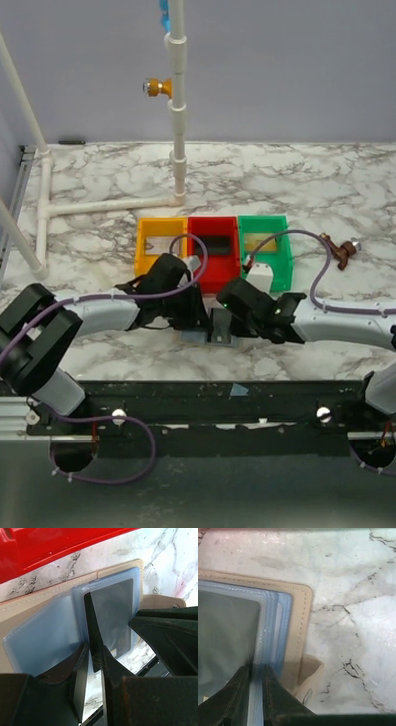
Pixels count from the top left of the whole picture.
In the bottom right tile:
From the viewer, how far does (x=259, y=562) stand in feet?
0.47

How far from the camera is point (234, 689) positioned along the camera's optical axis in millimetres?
100

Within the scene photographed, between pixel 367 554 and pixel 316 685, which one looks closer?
pixel 367 554

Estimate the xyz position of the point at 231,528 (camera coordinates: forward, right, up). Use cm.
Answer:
(14.0, -3.7, 5.5)

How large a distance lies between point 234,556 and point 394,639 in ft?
0.33

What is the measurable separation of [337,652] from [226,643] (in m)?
0.07

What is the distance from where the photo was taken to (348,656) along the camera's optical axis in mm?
151

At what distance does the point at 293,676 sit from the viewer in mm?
153

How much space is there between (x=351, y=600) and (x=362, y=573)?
15 mm

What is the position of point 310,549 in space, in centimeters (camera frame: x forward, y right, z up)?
(13.8, 0.7, 4.1)

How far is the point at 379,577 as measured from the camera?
138 mm

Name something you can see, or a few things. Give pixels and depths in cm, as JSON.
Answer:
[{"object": "stacked sleeves", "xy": [276, 635], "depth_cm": 14.5}]

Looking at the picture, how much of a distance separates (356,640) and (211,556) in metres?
0.10

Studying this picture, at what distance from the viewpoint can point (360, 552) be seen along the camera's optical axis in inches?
5.34

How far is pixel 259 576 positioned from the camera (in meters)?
0.14

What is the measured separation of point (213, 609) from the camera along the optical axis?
0.469ft
